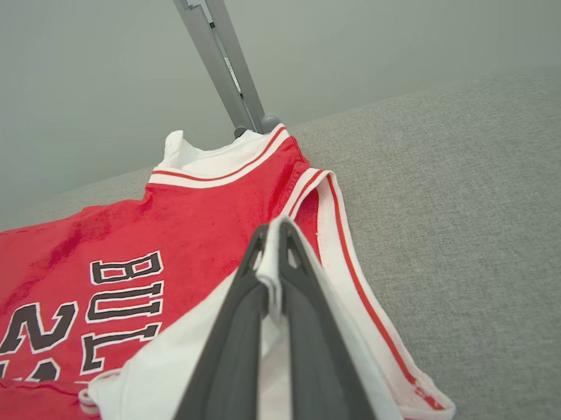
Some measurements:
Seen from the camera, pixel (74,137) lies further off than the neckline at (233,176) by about 38.0 cm.
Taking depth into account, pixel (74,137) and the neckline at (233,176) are 60.1 cm apart.
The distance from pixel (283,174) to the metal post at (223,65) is 40.6 cm.
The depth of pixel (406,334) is 15.1 cm.
